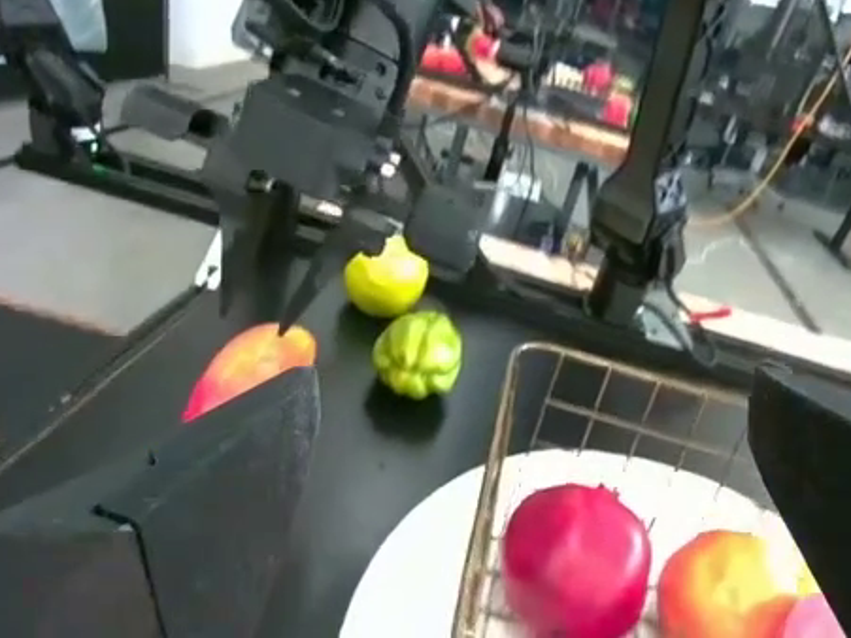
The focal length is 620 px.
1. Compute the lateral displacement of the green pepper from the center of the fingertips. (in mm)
left: 59
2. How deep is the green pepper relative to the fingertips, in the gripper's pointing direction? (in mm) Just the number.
301
